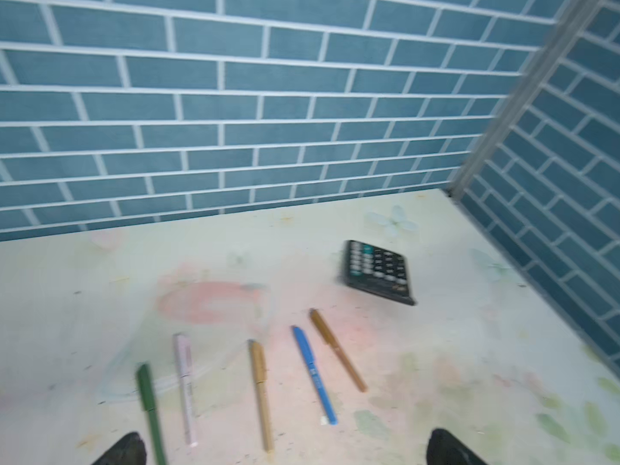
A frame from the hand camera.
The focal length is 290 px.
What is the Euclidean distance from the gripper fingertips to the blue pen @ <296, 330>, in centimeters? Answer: I estimate 36.7 cm.
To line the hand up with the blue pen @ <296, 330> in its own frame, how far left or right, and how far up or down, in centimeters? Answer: Move 2.4 cm right and 19.0 cm down.
